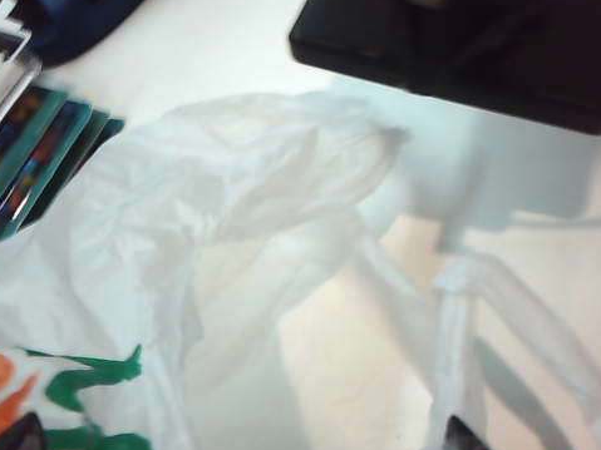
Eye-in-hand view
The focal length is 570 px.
### What depth does the camera see the spot at 403,282 at?
About 32.4 cm

### How far does the spot at 39,446 lie from the point of view of this shot?
About 9.5 cm

### Tell me how far into the scene the spot at 488,405 sits, measured from the camera.
About 28.2 cm

### Depth-wise, which is further back, the spot at 576,154 or the spot at 513,418?
The spot at 576,154

